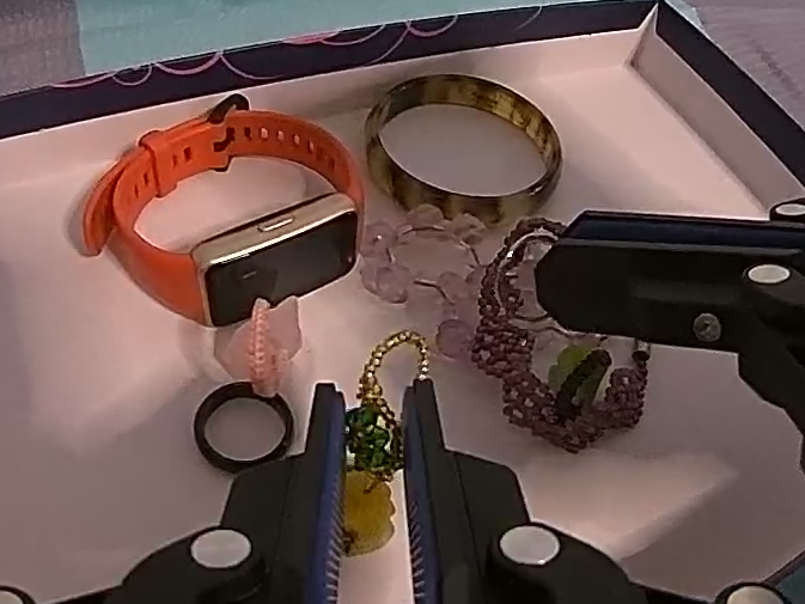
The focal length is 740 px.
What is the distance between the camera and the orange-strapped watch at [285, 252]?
It's about 17 cm away.
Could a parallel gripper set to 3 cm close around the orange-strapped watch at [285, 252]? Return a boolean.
False
